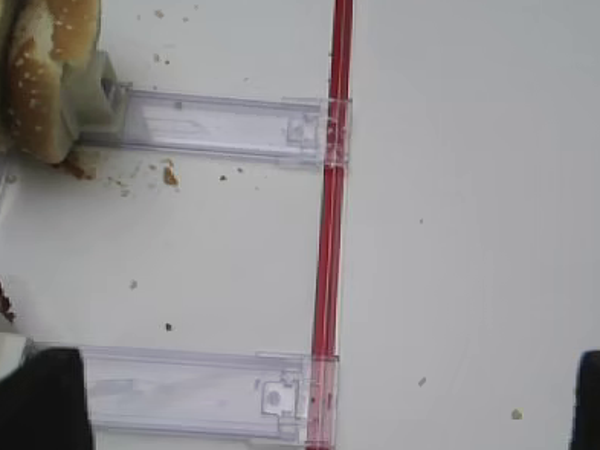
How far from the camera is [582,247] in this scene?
361 mm

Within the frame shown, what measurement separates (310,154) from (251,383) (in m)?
0.118

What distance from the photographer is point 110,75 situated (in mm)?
365

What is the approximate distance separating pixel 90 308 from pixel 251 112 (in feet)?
0.416

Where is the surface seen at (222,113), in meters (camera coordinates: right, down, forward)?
(-0.040, -0.058, 0.386)

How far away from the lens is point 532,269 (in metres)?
0.355

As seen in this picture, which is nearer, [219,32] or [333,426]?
[333,426]

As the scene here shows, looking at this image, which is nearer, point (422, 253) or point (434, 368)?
point (434, 368)

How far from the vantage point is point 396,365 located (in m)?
0.333

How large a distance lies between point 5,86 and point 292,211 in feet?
0.452

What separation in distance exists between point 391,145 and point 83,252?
0.525 ft

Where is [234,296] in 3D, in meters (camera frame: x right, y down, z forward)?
(-0.030, 0.033, 0.345)

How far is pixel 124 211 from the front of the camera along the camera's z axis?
1.187ft

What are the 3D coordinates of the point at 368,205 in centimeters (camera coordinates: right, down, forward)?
(3.4, -1.0, 36.7)

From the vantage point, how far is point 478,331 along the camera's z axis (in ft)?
1.118

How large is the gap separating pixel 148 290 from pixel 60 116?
0.282 feet

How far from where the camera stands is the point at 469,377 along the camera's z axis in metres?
0.332

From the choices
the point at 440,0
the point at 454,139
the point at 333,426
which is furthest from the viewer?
the point at 440,0

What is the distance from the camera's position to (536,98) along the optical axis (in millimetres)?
397

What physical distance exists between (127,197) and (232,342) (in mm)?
90

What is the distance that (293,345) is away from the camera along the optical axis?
0.336 meters

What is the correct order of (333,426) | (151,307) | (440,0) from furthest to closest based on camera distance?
(440,0)
(151,307)
(333,426)
